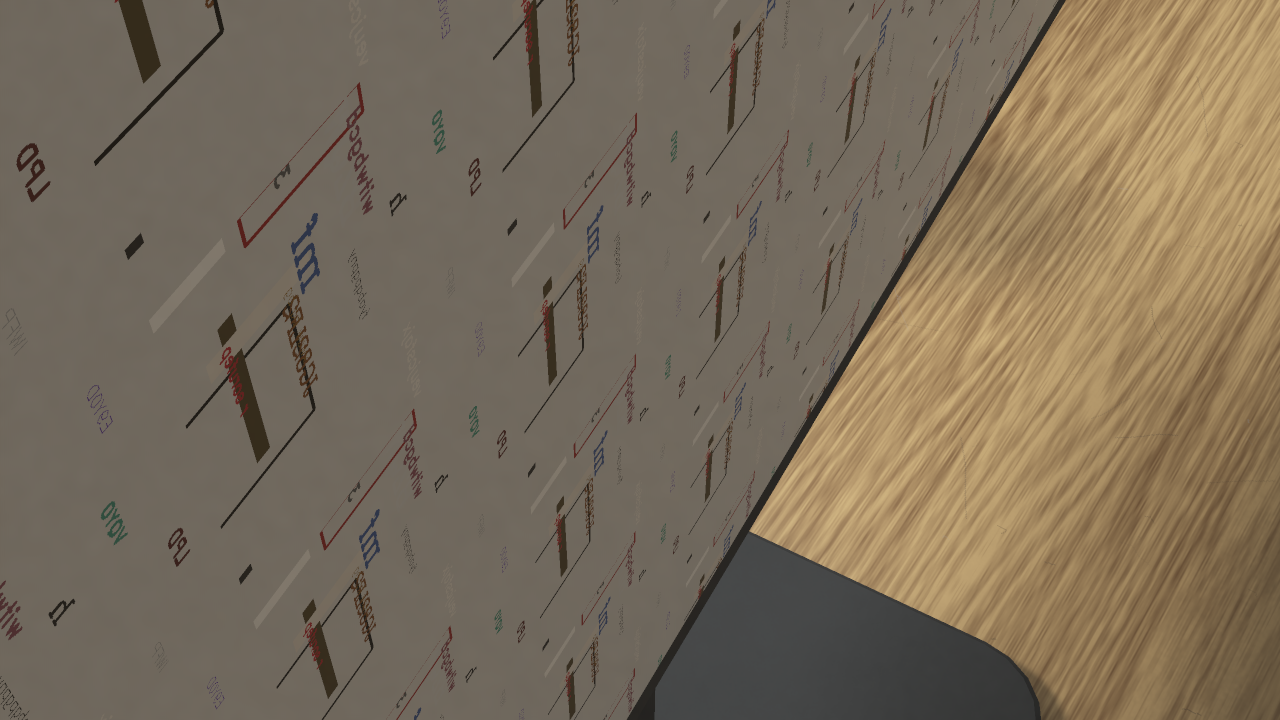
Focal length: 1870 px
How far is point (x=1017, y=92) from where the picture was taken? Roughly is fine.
about 681 millimeters
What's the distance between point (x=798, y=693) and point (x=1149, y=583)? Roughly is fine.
about 116 millimeters
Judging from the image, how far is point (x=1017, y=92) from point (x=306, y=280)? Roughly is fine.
about 527 millimeters
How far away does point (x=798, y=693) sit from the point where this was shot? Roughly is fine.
about 529 millimeters
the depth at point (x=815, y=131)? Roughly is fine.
about 352 millimeters
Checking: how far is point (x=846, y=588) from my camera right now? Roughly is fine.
about 549 millimeters
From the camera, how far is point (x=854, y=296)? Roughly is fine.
about 449 millimeters
